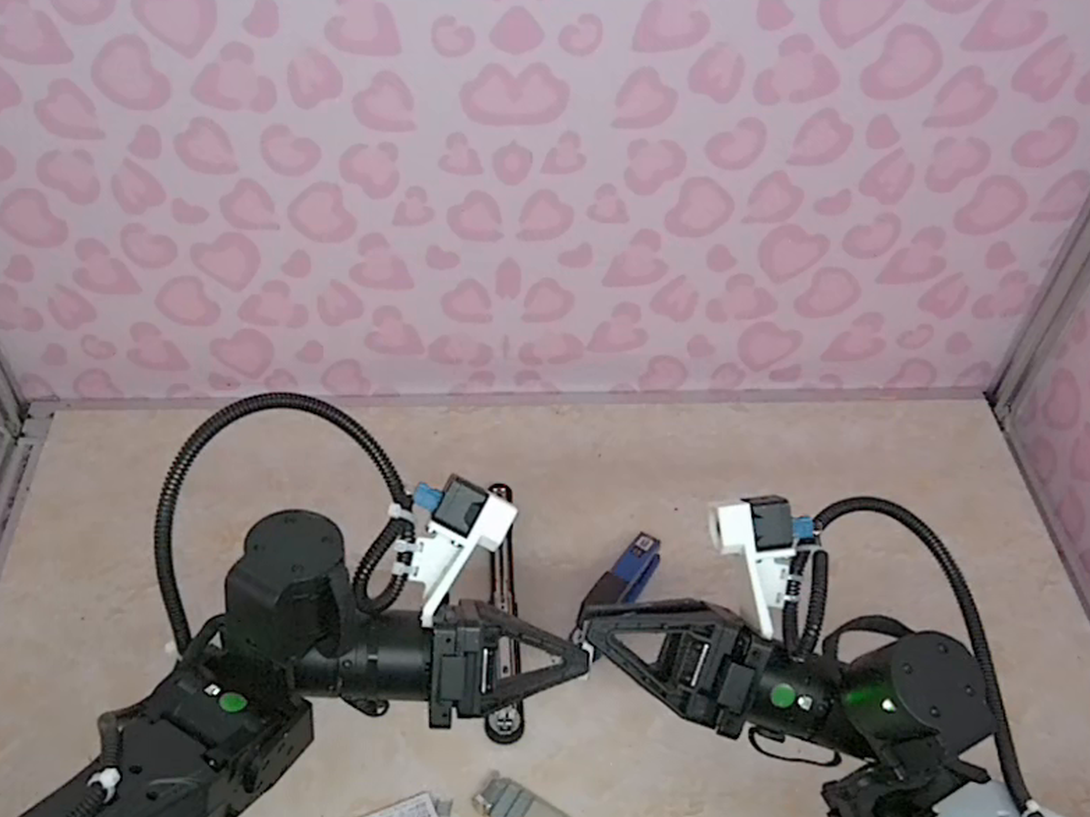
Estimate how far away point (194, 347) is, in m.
1.192
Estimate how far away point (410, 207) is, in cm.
107.3
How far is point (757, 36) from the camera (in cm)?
94.2
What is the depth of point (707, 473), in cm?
117.5
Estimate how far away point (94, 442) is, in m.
1.195
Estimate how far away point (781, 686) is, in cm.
64.8
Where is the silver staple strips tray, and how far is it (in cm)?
(516, 810), 91.2 cm
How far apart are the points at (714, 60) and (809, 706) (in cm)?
61.4
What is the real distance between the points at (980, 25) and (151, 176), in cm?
78.7
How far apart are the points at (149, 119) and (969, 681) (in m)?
0.839
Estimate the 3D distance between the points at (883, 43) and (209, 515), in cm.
80.6
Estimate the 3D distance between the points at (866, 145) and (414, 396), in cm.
55.2
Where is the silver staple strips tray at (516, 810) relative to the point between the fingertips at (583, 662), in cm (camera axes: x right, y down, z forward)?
-2.8, 17.1, 24.9
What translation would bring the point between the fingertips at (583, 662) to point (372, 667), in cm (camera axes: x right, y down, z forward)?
-13.1, -0.3, -3.3
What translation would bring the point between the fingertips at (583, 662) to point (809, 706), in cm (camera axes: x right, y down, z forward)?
13.9, 2.5, -1.4
